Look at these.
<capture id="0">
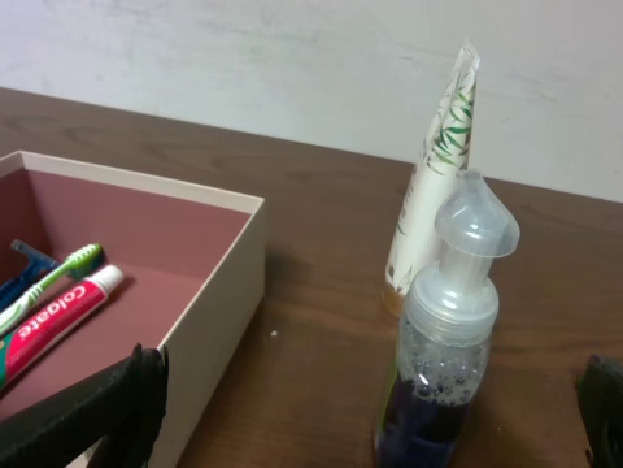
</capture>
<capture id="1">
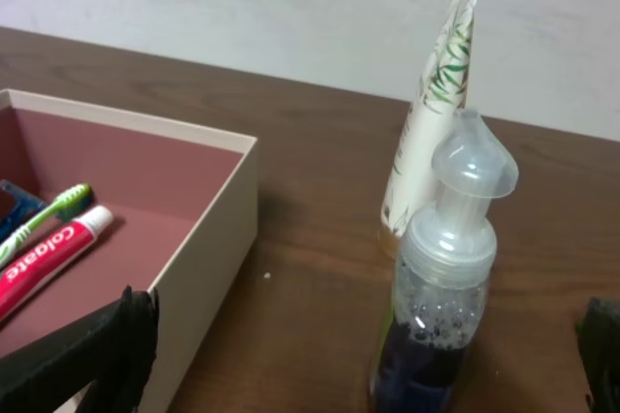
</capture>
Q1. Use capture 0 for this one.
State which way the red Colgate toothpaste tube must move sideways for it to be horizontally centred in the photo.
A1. Right

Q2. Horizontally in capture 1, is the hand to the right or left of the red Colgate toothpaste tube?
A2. Right

